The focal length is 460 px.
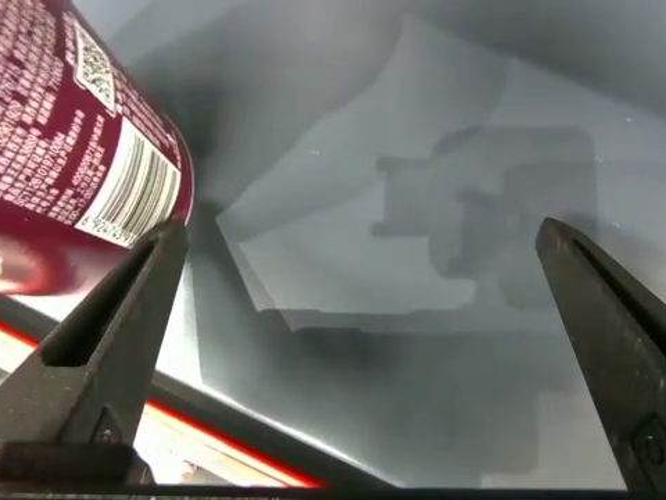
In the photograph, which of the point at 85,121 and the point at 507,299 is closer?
the point at 85,121

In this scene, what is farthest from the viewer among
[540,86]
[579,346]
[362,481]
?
[540,86]

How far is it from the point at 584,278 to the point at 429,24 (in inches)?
4.00

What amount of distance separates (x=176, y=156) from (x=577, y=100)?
0.129m

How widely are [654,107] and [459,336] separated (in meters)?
0.101

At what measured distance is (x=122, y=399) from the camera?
0.279 ft

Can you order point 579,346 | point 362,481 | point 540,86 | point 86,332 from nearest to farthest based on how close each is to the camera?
point 86,332 → point 579,346 → point 362,481 → point 540,86

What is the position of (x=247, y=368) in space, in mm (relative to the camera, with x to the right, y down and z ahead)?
(-25, 34, 132)

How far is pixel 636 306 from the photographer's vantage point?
0.092 meters

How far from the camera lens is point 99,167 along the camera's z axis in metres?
0.096

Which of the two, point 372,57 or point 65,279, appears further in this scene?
point 372,57

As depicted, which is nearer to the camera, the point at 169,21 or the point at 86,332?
the point at 86,332

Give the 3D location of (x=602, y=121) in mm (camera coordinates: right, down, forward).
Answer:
(88, -42, 151)

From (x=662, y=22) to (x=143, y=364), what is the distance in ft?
0.634

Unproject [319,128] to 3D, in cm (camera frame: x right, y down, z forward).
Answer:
(-0.4, -3.9, 14.8)

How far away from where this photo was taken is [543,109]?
0.151 metres

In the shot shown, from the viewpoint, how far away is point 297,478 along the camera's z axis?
12.9 centimetres

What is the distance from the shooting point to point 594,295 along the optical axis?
0.098 m

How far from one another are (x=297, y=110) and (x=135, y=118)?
5.6 centimetres

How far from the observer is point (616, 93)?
153mm

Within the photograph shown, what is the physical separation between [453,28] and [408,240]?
0.076 m

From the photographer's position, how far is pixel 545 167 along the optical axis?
14.7cm

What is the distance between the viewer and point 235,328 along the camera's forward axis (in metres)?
0.134
